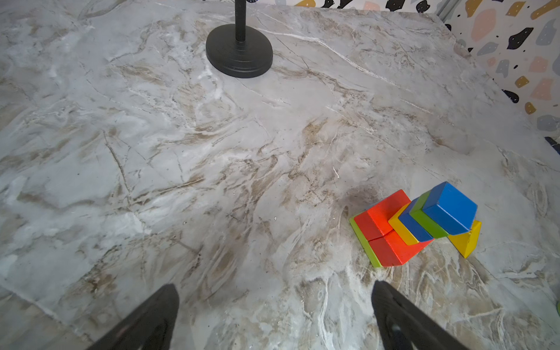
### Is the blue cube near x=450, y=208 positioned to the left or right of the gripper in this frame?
Right

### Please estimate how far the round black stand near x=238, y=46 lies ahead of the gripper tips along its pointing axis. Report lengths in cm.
Approximately 32.7 cm

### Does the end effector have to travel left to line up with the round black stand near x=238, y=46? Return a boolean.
True

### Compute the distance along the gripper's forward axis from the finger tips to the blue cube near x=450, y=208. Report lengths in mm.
Approximately 71 mm

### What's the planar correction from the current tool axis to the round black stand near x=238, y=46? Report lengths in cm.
5.9 cm to the left, then 13.2 cm up

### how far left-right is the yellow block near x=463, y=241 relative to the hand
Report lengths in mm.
245 mm to the right

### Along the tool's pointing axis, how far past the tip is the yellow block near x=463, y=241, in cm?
Approximately 13.2 cm

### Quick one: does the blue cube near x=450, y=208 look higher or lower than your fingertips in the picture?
Higher

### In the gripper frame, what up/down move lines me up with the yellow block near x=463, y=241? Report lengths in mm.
88 mm down

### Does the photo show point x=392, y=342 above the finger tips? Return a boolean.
False

